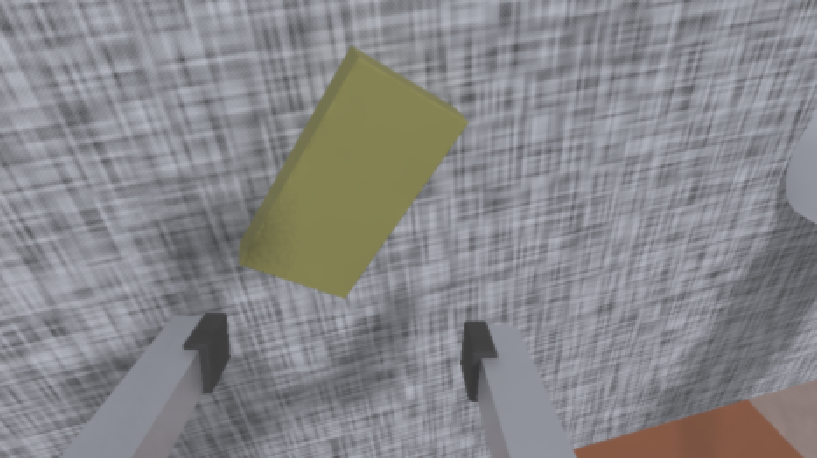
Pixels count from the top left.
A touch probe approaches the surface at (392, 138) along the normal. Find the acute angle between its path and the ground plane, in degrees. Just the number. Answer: 90
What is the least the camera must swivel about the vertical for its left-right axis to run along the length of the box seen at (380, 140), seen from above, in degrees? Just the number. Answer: 56
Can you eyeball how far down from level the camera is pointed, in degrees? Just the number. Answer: 53
